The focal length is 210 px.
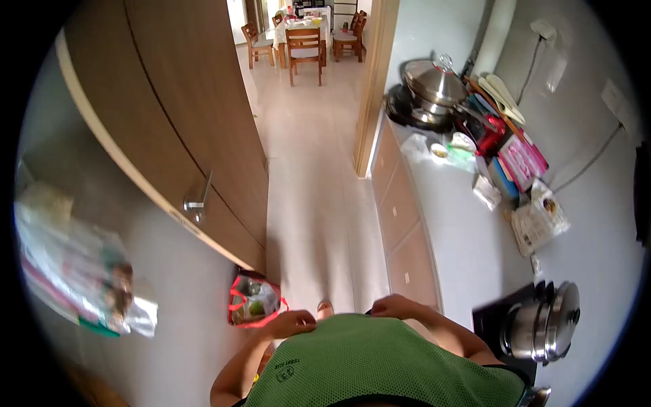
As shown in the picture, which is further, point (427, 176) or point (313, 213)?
point (313, 213)

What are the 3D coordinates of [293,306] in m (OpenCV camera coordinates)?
(-0.254, 0.718, 1.197)

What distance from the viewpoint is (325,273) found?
1347 mm

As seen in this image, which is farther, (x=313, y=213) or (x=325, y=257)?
(x=313, y=213)

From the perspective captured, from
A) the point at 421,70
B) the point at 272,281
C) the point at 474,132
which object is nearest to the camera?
the point at 421,70

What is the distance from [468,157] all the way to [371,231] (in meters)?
0.891

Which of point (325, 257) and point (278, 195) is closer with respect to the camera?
point (325, 257)

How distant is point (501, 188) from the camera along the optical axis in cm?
75.7

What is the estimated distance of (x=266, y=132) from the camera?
2.050m

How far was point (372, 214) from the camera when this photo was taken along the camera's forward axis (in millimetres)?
1620

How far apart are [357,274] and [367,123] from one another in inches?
40.19

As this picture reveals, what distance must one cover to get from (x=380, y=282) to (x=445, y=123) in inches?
42.78

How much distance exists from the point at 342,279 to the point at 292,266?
35.8 cm

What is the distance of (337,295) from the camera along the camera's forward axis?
1.280 metres

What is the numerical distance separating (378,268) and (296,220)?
692 mm

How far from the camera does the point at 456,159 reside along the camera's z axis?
2.820 ft

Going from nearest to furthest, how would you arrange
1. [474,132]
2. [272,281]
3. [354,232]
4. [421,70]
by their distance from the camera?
[421,70] < [474,132] < [272,281] < [354,232]

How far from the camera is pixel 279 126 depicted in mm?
2099

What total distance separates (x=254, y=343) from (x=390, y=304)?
0.324m

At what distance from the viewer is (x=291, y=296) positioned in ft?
4.124

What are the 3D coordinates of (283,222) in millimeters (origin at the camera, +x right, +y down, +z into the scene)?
(-365, 200, 1512)

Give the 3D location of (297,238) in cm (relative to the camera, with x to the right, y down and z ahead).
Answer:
(-25.2, 31.0, 144.5)

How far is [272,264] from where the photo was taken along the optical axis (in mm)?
1363
